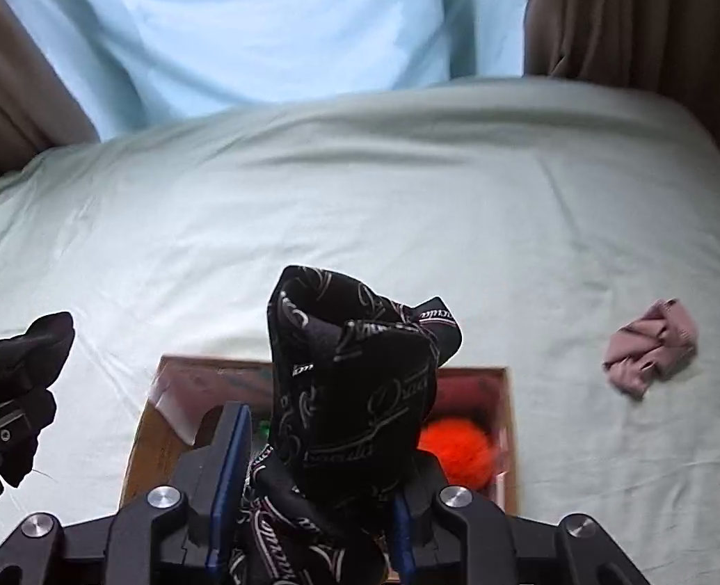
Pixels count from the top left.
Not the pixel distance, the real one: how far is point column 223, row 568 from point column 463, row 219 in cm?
Roughly 51.6 centimetres
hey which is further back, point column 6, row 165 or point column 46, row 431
Point column 6, row 165
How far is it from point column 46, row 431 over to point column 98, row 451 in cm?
Roughly 10.8 centimetres
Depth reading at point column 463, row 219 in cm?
Roughly 53.2 centimetres
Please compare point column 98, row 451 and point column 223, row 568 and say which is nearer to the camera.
Point column 223, row 568
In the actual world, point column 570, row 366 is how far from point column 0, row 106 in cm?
Roughly 132.4 centimetres
